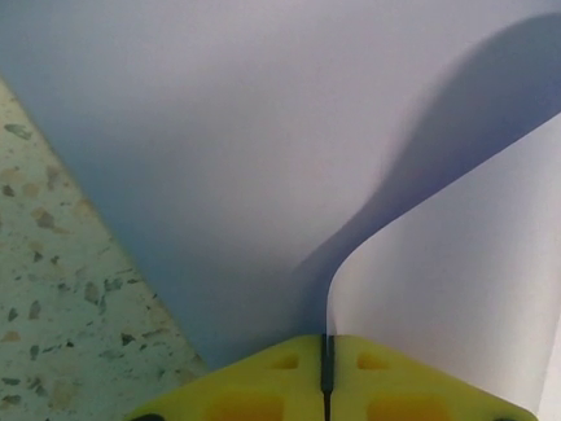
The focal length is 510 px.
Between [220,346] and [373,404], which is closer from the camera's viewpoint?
[373,404]

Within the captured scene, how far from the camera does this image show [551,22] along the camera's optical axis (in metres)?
0.09

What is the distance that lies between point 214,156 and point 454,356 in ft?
0.20

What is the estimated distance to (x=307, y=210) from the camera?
0.09 m

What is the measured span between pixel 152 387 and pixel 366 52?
7.0 cm

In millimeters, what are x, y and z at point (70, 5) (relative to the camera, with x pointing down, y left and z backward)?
(-33, 33, -81)

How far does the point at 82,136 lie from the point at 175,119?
1.5 centimetres

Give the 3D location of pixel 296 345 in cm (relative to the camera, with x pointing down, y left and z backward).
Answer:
(2.2, -0.3, -8.6)

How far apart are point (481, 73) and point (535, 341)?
5.6 centimetres

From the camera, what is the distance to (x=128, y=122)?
85 millimetres

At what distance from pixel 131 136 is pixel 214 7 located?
0.03 metres

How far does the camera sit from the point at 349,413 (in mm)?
65

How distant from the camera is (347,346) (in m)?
0.08

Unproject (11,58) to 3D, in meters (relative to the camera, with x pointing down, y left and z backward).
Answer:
(-0.024, 0.042, -0.080)

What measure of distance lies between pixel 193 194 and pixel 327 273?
0.03 metres

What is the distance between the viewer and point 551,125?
3.79 inches

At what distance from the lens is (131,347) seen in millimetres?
90

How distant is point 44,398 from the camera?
0.09 m

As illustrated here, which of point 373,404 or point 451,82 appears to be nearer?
point 373,404

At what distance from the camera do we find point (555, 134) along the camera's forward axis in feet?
0.32
